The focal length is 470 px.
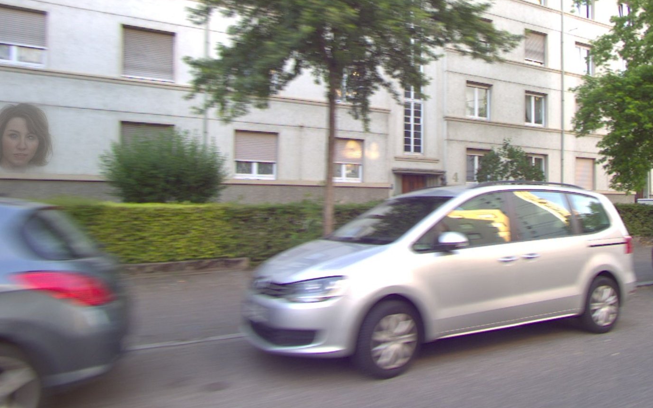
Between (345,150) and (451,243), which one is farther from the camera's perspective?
(345,150)

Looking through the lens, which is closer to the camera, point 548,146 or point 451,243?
point 451,243

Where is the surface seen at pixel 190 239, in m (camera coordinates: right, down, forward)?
(-2.61, 0.66, 9.49)

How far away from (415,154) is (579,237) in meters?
15.3

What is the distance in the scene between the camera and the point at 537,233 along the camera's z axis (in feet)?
17.7

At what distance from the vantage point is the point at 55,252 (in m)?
3.46

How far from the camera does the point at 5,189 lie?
14527 millimetres

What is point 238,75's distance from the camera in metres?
8.74

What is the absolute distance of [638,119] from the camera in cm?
1387

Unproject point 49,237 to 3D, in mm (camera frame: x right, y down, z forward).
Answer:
(-2347, 273, 4292)

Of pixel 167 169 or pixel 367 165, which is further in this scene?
pixel 367 165

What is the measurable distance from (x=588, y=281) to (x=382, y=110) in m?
14.8

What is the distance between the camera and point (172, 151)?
1247 cm

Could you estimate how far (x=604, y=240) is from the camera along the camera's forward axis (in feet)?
17.6

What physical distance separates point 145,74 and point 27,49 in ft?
10.5

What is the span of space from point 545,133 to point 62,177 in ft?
68.4

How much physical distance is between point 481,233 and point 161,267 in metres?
6.37

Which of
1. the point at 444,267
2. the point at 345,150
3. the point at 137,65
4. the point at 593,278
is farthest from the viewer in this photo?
the point at 345,150

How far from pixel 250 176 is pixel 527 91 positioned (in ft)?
47.9

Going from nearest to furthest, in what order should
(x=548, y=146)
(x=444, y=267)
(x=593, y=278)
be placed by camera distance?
(x=444, y=267) < (x=593, y=278) < (x=548, y=146)

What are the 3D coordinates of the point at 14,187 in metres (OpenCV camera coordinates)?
(-8.96, -0.48, 14.61)

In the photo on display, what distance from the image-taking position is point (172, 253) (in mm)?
9398

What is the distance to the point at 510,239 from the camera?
15.7 ft
